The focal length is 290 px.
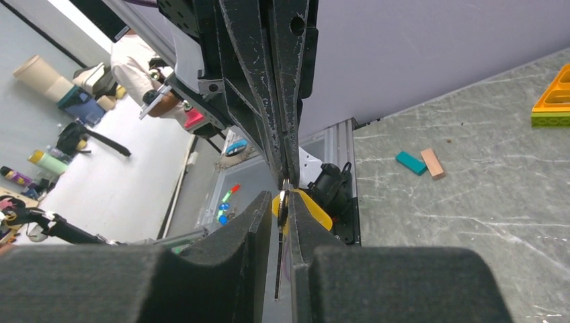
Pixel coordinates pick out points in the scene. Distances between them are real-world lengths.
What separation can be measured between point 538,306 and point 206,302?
0.55 m

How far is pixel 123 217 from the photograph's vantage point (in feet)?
7.75

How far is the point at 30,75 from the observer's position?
227.5 cm

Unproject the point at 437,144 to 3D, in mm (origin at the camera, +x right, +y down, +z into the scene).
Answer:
(338, -36, 664)

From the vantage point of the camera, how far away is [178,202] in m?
2.79

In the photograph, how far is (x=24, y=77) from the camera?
226.7 centimetres

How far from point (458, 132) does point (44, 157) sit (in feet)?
8.61

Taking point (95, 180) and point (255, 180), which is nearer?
point (255, 180)

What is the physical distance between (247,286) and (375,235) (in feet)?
1.95

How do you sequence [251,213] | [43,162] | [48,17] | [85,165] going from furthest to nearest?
[48,17]
[85,165]
[43,162]
[251,213]

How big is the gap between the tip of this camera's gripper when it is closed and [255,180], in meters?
0.83

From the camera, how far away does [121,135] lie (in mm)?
2633

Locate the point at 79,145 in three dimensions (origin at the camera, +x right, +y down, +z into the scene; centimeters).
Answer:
(-167.7, -11.5, 230.0)

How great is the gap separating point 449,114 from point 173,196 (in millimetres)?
2647

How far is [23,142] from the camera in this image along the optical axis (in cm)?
219.3

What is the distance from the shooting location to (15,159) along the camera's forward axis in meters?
2.12

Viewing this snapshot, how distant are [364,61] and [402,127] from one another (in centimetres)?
19.4

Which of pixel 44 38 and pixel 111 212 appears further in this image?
pixel 44 38

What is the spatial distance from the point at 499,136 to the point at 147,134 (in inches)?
115.17

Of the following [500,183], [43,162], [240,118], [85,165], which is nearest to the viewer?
[240,118]

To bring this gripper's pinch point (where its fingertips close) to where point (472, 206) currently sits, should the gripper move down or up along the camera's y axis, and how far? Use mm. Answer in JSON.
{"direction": "down", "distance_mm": 67}

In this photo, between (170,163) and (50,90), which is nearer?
(50,90)

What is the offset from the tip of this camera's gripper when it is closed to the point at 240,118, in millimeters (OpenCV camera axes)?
(-27, -45, 40)

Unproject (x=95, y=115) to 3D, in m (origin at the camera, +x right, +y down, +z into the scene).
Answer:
(-1.725, -0.395, 2.556)

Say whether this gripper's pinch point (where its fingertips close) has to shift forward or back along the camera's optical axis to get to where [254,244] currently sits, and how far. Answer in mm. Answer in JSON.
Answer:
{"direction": "back", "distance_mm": 68}

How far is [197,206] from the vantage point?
8.285 ft

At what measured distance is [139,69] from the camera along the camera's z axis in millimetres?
1389
